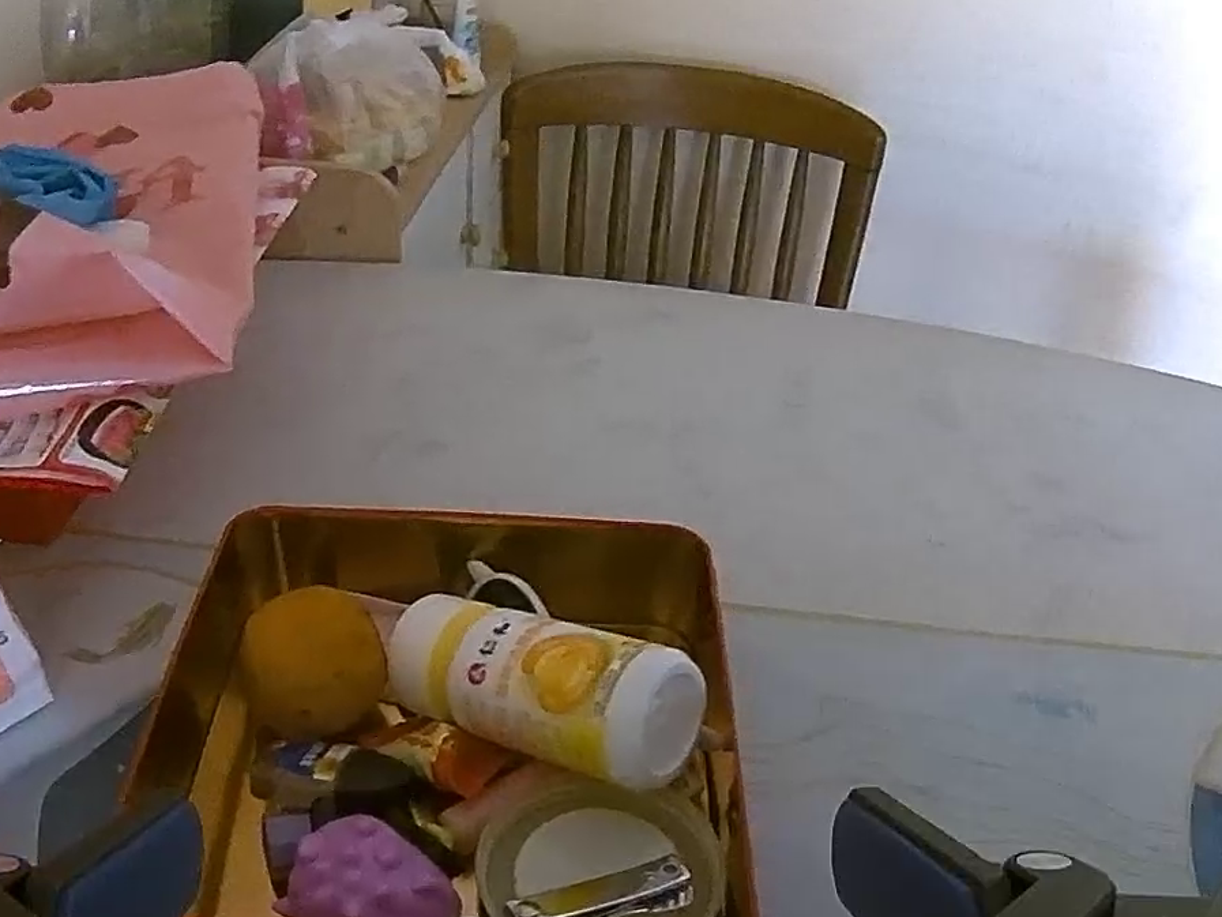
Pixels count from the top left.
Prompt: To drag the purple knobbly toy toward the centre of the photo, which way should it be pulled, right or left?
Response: right

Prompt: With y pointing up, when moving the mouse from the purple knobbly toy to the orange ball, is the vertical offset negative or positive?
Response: positive

